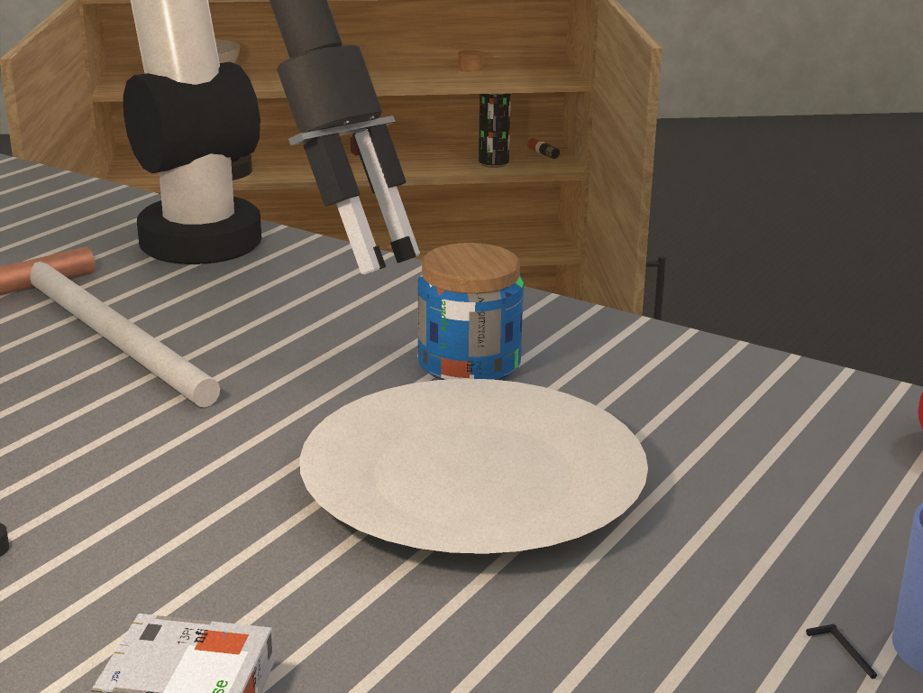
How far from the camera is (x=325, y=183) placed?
1.072 metres

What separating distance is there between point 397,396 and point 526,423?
0.106 m

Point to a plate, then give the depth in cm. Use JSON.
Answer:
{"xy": [473, 466], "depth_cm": 100.0}

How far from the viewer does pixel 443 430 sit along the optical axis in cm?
104.8

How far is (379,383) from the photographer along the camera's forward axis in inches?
44.54

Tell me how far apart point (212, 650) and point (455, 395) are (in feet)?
1.216

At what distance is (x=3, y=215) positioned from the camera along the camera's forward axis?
4.917 feet

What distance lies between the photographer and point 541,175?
2272 millimetres

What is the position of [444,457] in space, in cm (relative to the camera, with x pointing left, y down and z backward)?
(1.3, 8.4, -101.0)

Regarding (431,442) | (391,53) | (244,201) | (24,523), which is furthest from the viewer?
(391,53)

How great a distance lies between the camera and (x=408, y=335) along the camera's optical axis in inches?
48.02

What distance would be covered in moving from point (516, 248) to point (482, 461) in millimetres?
1406

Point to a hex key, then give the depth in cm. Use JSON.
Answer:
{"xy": [845, 643], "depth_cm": 81.3}

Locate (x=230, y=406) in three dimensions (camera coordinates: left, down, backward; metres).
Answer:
(0.188, 0.049, -1.090)

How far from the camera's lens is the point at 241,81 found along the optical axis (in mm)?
1351

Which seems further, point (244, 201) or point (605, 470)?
point (244, 201)

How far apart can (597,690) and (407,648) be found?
11.7cm

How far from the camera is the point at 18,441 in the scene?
1.033 metres

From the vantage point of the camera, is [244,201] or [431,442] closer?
[431,442]
